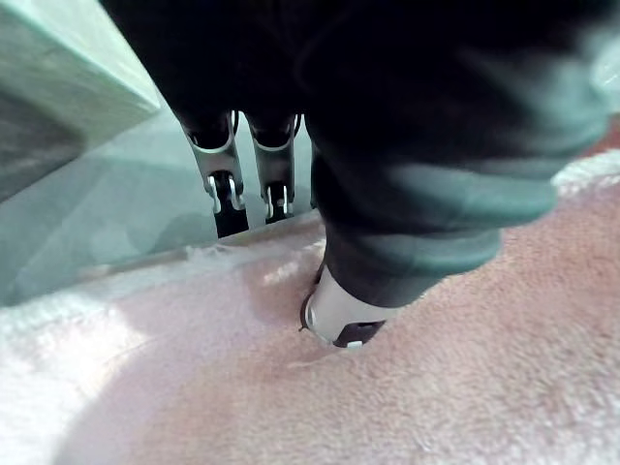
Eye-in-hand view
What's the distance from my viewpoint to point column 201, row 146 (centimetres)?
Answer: Somewhere near 11.1 cm.
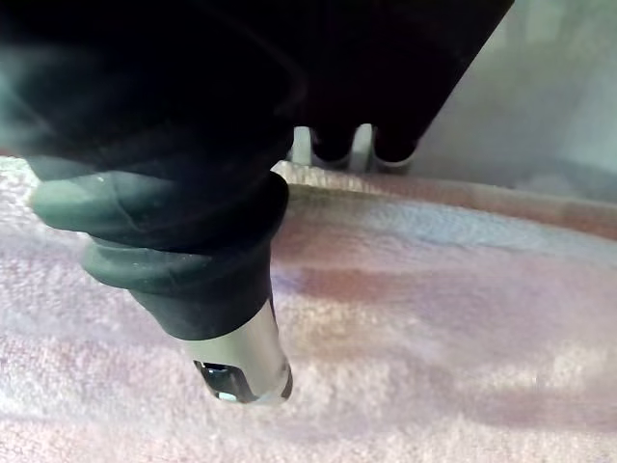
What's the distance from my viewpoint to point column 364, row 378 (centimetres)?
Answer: Somewhere near 13.4 cm.
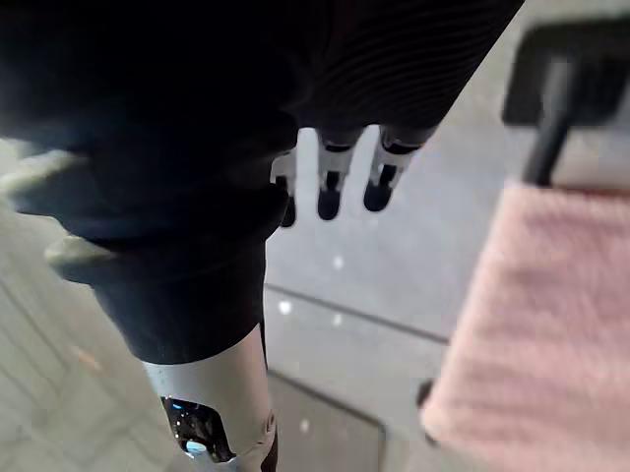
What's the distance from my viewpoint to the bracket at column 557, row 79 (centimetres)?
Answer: Somewhere near 19.0 cm.
